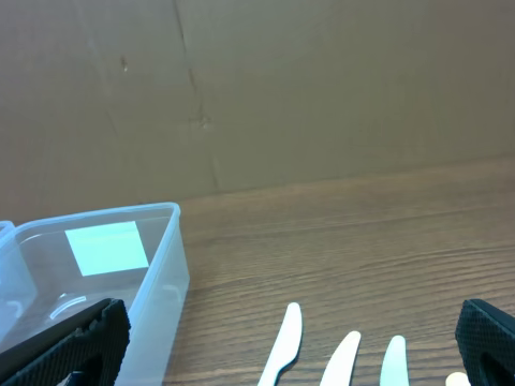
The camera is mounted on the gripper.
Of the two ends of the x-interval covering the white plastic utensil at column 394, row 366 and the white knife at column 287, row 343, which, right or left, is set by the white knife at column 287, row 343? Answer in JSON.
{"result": "left"}

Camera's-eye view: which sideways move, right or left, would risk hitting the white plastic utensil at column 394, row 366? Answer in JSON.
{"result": "right"}

